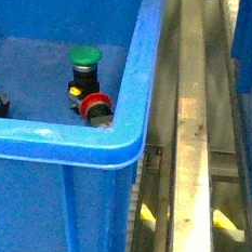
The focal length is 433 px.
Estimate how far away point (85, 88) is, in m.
0.540
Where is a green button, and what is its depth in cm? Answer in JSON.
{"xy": [86, 56], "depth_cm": 53.2}
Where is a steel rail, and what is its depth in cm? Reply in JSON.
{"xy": [191, 134], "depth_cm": 45.7}
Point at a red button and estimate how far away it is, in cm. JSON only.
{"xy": [97, 108], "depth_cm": 50.5}
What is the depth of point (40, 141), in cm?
22.6
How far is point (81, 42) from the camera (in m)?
0.683
